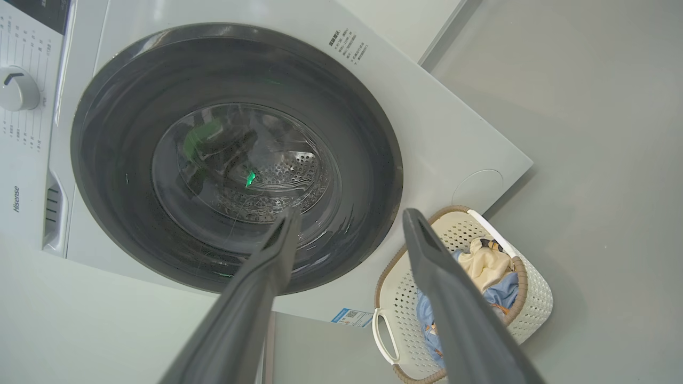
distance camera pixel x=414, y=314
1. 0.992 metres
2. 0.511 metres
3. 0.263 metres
2

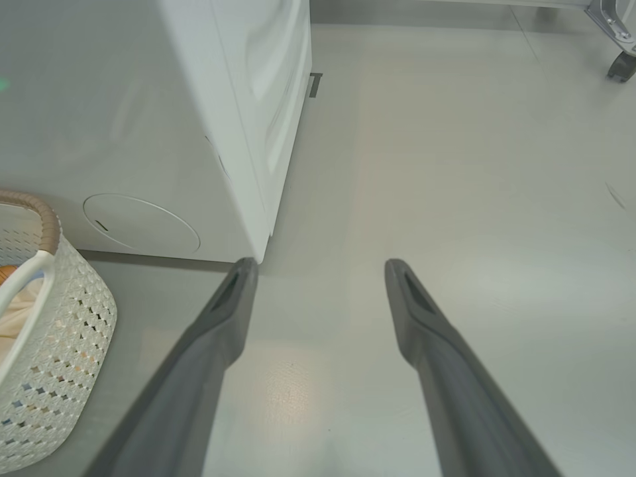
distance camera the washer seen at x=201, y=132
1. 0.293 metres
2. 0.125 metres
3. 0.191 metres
3

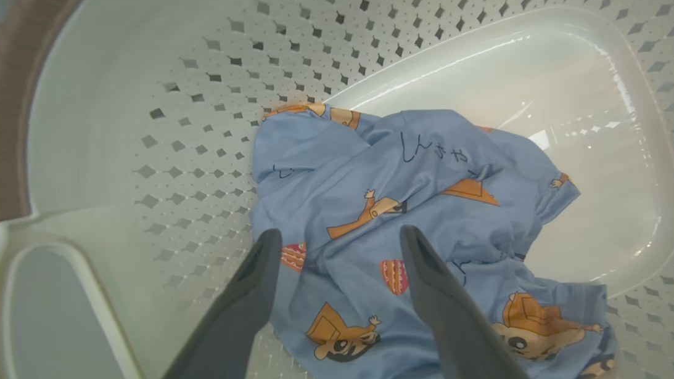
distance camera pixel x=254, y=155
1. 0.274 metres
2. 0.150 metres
2

